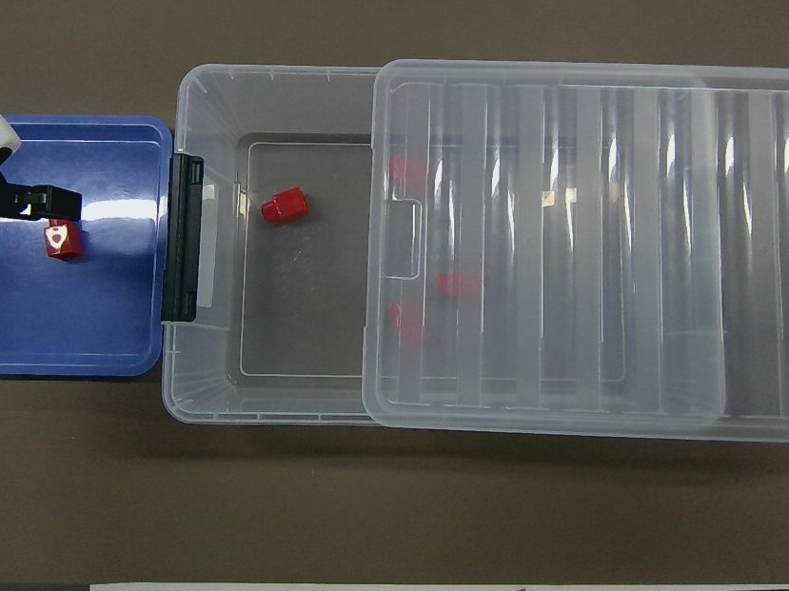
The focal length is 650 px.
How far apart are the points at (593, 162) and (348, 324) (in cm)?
36.0
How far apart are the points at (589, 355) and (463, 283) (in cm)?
14.8
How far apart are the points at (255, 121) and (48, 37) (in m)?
0.31
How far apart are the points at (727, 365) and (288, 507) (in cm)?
53.7
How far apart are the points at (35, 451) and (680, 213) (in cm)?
81.4
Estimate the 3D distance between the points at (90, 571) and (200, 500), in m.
0.16
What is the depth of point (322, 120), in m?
0.88
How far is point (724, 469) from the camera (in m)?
0.82
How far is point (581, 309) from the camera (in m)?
0.68
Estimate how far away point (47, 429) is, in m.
0.82
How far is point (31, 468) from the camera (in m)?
0.82
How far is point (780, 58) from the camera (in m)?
0.89
